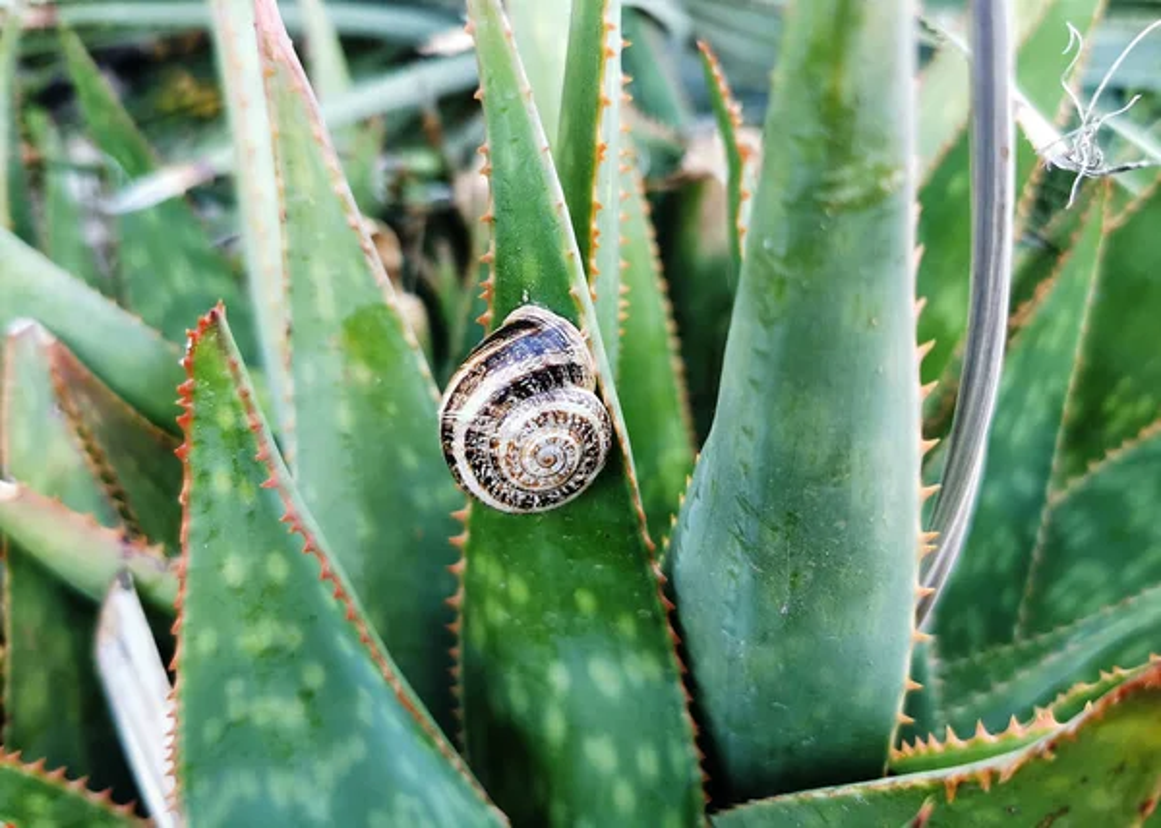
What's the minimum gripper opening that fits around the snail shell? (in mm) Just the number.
24
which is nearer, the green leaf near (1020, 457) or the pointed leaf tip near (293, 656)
pointed leaf tip
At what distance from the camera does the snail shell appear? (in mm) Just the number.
238
